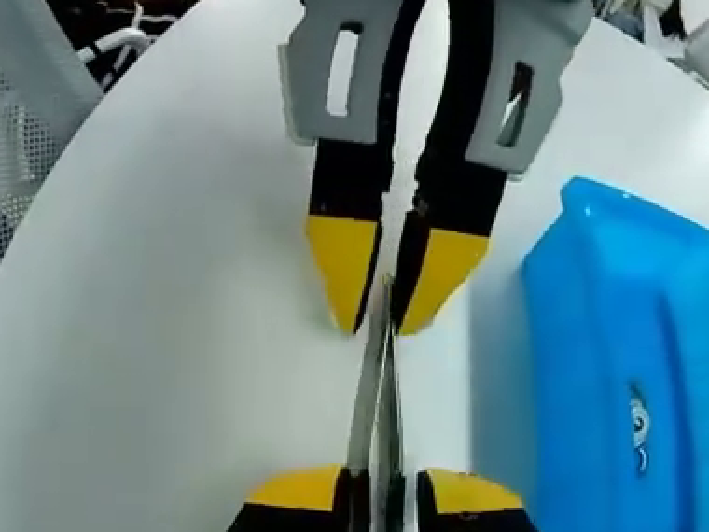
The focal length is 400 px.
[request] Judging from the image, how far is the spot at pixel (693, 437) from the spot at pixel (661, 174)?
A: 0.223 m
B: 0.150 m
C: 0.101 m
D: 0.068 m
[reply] A
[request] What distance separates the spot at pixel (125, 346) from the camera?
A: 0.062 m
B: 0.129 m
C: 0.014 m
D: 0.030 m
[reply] B
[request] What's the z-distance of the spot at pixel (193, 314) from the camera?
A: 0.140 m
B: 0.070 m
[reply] A
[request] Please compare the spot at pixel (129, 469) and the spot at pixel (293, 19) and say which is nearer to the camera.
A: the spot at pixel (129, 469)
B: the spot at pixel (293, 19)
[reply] A
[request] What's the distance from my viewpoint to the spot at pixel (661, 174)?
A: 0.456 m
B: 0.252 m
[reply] B
